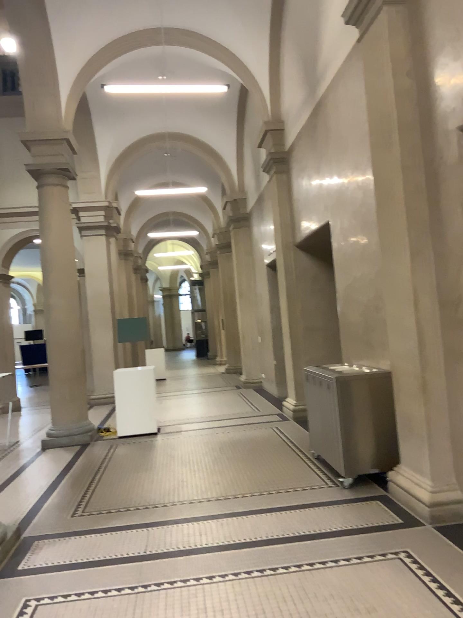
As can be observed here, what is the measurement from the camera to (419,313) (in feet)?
12.9

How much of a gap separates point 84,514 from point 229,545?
1452 millimetres

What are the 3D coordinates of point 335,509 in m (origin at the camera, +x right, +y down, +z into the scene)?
(0.85, 1.67, 4.16)

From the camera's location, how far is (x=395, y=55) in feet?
13.0

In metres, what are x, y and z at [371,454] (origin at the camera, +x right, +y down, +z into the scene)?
(1.23, 1.33, 4.51)

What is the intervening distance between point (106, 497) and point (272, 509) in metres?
1.57

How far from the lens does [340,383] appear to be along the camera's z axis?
4.77 metres

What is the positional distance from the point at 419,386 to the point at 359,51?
2915 millimetres

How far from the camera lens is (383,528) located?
3.70 m

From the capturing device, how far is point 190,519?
4168 mm

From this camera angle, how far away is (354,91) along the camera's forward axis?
4.95m

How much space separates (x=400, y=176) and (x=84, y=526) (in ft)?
12.3

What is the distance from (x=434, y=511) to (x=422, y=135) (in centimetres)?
275

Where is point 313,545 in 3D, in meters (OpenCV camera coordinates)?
(0.57, 1.67, 3.53)

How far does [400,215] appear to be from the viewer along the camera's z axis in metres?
4.02

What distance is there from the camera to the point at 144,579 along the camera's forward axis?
10.6ft

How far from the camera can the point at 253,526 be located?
3951mm
